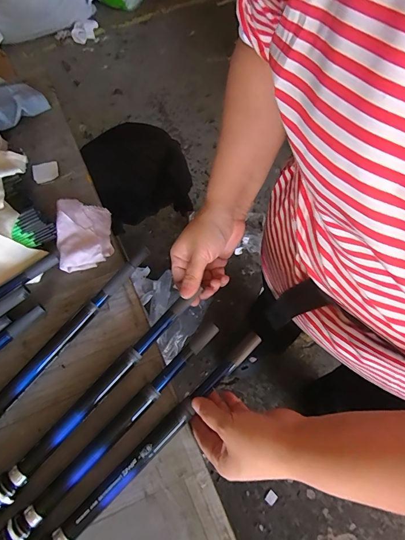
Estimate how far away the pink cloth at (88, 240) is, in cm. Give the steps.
Edge pixels: (72, 199), (72, 272)
True size ≈ 9.5 cm
Size in pixels = 272 - 199 = 73 px
Focal length ≈ 340 px
Distance from the camera = focal length * true size / size in pixels = 340 * 9.5 / 73 = 44.2 cm
